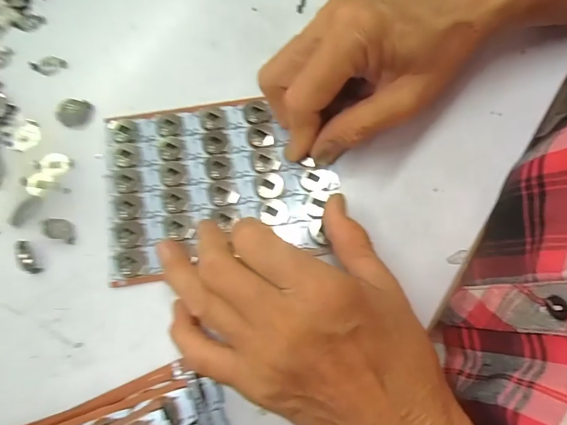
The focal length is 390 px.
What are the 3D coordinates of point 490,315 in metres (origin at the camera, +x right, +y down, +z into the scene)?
(0.122, 0.061, 0.227)

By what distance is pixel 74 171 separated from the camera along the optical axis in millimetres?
258

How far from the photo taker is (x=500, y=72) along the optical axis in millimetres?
277

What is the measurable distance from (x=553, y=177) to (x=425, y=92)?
0.272 ft

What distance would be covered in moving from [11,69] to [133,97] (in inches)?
3.62

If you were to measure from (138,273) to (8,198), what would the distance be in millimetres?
105

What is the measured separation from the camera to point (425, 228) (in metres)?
0.247

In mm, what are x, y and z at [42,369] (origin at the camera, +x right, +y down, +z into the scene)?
(-140, 91, 223)

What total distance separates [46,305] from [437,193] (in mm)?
255

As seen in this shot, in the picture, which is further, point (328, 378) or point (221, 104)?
point (221, 104)

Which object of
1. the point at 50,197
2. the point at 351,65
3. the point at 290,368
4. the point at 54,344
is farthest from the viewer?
the point at 50,197

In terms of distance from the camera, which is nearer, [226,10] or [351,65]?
[351,65]

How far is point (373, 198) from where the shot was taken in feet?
0.832

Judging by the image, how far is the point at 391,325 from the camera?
182 millimetres

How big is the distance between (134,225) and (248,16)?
180 mm

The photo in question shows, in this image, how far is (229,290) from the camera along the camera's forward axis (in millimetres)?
190

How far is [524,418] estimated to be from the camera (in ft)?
0.577

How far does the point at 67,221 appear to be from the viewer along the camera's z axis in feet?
0.815

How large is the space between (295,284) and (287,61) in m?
0.128

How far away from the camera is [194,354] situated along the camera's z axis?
0.662 ft

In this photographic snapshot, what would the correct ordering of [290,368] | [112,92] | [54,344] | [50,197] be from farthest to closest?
[112,92] > [50,197] > [54,344] > [290,368]

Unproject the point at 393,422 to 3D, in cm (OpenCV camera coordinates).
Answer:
(5.0, 9.6, 17.6)

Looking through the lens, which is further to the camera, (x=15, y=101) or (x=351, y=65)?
(x=15, y=101)
